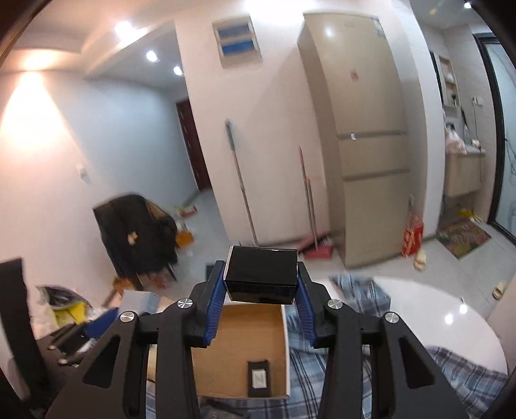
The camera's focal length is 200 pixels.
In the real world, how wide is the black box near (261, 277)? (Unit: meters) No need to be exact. 0.04 m
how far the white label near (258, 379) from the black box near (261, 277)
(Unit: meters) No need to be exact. 0.24 m
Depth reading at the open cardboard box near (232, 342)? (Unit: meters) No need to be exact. 0.31 m
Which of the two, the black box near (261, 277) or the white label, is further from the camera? The white label
